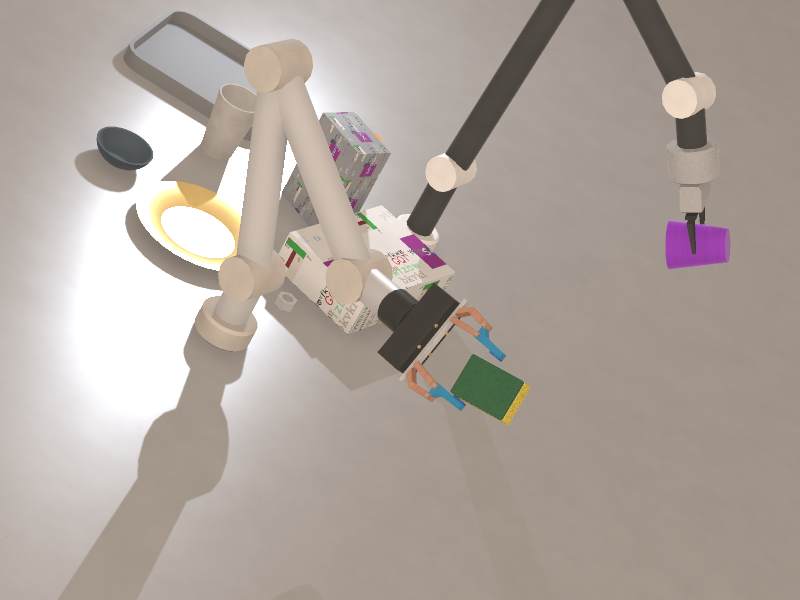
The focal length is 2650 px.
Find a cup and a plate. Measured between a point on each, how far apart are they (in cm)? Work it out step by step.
Cup: pixel (706, 245), depth ≈ 363.2 cm
Plate: pixel (190, 221), depth ≈ 371.1 cm
Offset across the image ≈ 71.5 cm
Depth offset = 371.1 - 363.2 = 7.9 cm
Total distance = √(offset across the image² + depth offset²) = √(71.5² + 7.9²) = 71.9 cm
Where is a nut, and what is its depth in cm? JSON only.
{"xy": [285, 301], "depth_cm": 364.1}
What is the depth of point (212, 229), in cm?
371.9
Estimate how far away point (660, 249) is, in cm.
426.0
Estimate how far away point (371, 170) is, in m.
3.803
